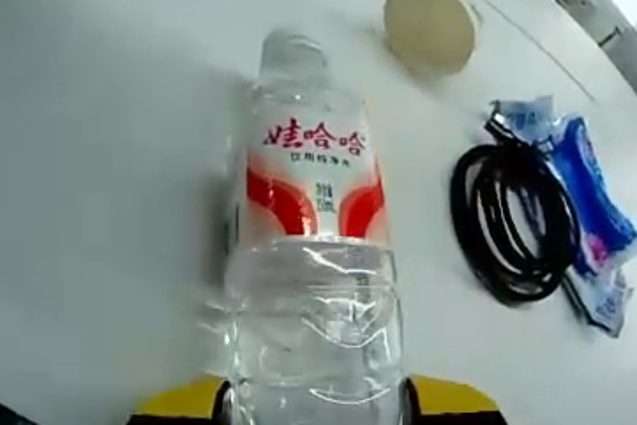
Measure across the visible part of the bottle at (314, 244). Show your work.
Actual size ≈ 5.3 cm
Edge pixels: (230, 247), (387, 242)
Size in pixels = √((387 - 230)² + (247 - 242)²) = 157 px
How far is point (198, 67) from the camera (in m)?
0.184
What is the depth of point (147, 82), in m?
0.168
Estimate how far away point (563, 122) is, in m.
0.273
